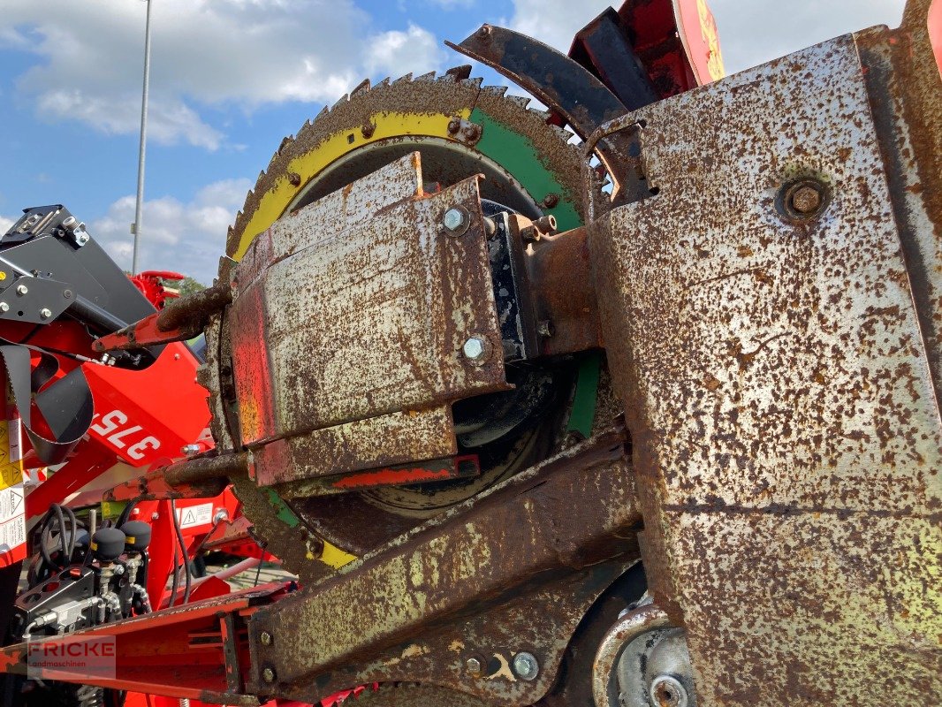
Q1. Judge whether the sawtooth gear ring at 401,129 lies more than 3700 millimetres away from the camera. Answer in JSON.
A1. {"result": false}

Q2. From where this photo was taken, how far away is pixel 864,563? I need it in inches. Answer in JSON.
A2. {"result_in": 39.9}

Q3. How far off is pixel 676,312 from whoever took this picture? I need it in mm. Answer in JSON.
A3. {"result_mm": 1097}

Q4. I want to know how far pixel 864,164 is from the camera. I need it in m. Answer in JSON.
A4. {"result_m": 1.028}

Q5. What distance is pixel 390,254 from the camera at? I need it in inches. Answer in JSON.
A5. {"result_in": 51.6}

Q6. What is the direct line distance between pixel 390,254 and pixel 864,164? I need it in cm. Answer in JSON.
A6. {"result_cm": 53.0}

